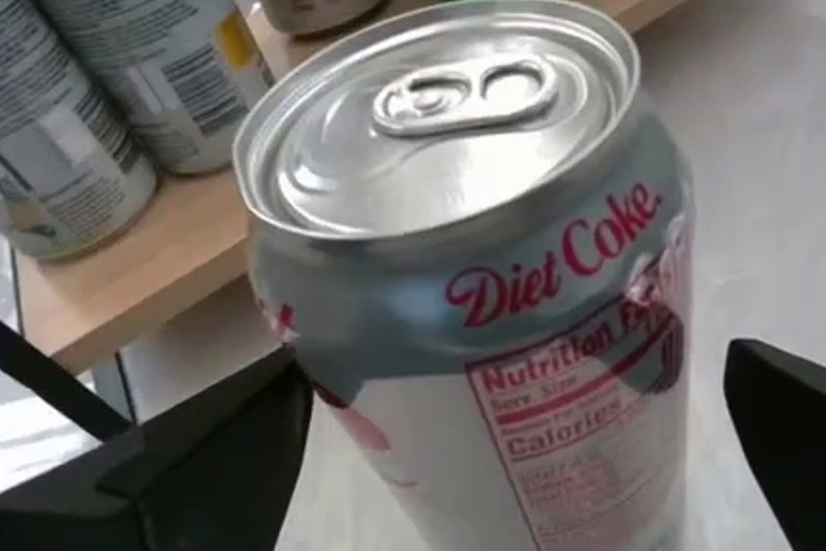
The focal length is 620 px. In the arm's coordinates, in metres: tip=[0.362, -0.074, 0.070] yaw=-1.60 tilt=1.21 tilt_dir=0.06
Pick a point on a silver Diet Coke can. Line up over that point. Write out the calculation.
Silver Diet Coke can: pixel (484, 293)
Spot straight below the gripper: (522, 378)
Gap right in the image ≈ 0.000 m
Gap up in the image ≈ -0.012 m, ignoring height (the point only appears above the landing spot because of the viewpoint)
Image right, in the arm's axes = (cos(yaw), sin(yaw)) = (cos(-1.60), sin(-1.60)) = (-0.029, -1.000)
Image up, in the arm's axes = (-sin(yaw), cos(yaw)) = (1.000, -0.029)
Move = gap right × image right + gap up × image up = 0.000 × (-0.029, -1.000) + (-0.012) × (1.000, -0.029) = (-0.012, 0.000) m
New position = tip + move = (0.362, -0.074) + (-0.012, 0.000) = (0.350, -0.074) m
Distance to move = √((-0.012)² + 0.000²) = 0.012 m
Lined up to begin with (within 0.02 m)? 0.012 < 0.02, so yes
